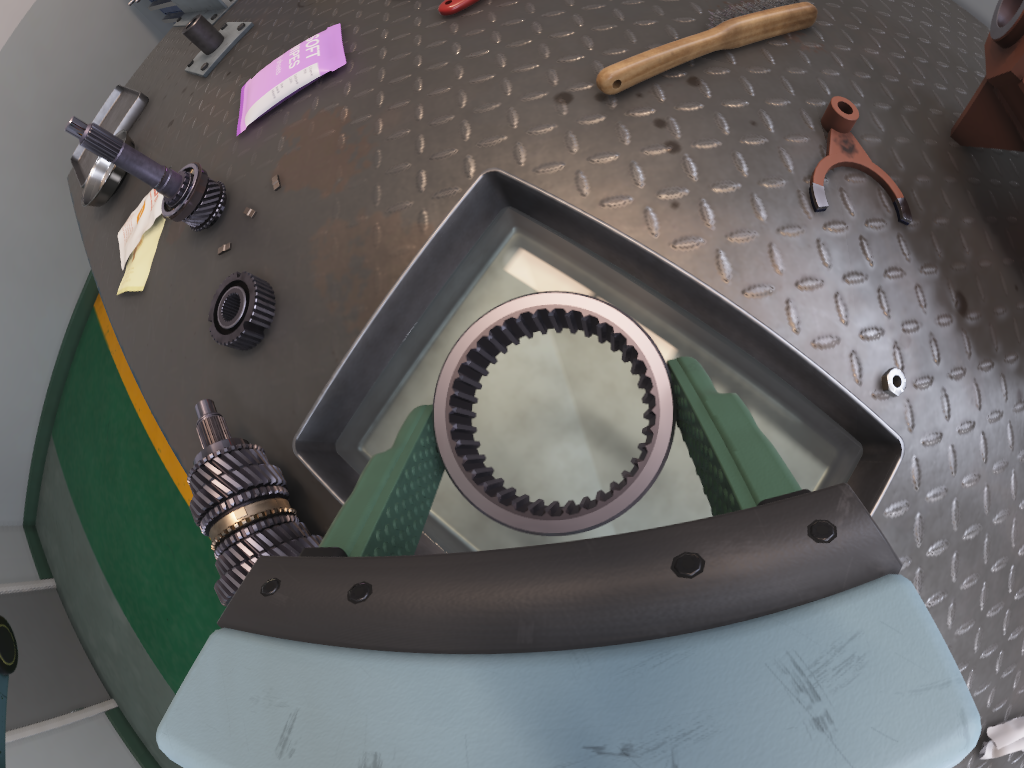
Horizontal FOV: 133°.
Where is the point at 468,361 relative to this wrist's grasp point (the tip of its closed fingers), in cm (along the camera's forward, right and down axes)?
(-0.6, -2.9, -1.5)

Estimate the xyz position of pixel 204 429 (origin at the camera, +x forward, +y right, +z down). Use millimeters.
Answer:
(270, -227, 34)

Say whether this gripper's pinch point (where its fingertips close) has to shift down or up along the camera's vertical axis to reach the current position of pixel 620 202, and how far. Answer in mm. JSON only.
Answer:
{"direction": "up", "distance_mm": 133}

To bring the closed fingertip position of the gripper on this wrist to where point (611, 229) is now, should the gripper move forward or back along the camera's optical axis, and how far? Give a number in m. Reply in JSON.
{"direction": "forward", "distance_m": 0.044}

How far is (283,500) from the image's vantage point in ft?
0.88

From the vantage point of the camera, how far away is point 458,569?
6.4 cm

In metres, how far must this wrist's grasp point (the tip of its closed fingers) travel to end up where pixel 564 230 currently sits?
0.12

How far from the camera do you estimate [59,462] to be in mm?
1447

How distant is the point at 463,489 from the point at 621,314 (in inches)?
2.99

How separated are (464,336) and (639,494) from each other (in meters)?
0.08

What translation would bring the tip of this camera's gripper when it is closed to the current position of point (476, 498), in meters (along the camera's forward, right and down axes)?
(-0.014, -0.026, 0.029)

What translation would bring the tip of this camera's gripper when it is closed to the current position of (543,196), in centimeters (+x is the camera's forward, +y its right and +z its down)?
(5.6, 0.1, -10.2)

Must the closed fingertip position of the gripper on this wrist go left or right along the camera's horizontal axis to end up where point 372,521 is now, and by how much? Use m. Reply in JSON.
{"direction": "left", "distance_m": 0.049}

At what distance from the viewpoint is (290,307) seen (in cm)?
33.1

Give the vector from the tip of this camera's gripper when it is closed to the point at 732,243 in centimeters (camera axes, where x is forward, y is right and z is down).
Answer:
(10.6, 13.3, -10.2)

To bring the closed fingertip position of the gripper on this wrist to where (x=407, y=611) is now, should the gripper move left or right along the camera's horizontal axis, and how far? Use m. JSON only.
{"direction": "left", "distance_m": 0.030}

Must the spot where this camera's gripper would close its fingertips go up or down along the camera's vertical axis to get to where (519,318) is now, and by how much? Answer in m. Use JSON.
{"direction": "up", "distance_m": 0.030}

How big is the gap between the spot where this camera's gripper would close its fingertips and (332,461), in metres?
0.15

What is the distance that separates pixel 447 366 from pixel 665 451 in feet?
0.25

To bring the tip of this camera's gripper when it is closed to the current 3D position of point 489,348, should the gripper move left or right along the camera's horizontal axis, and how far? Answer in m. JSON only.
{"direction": "left", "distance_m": 0.023}
